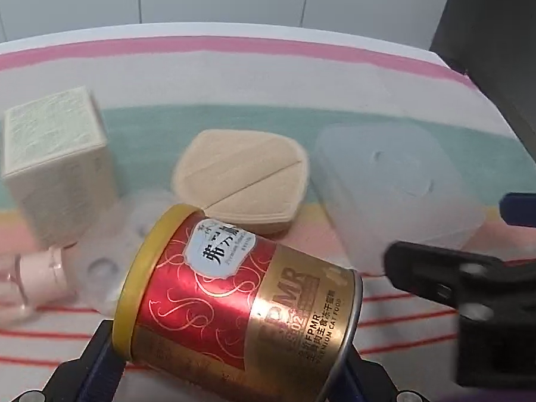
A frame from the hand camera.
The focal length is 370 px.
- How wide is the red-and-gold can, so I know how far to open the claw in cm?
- approx. 6.2 cm
